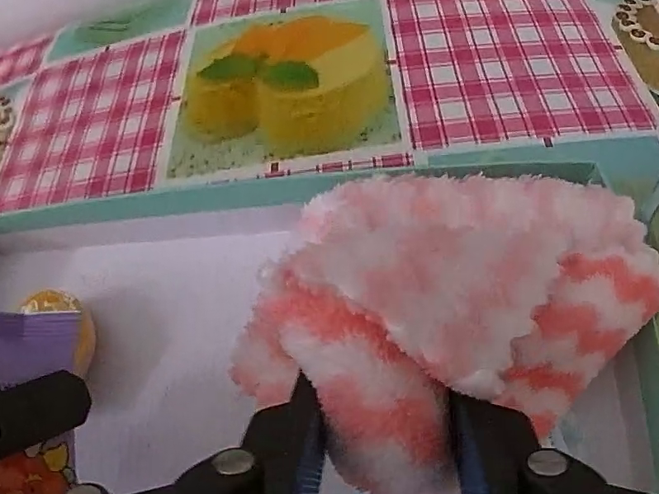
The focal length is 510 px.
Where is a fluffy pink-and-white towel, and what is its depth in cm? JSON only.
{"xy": [442, 296], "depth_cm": 11.6}
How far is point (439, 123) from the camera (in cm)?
22.7
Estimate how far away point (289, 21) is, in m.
0.274
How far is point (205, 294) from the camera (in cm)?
19.1
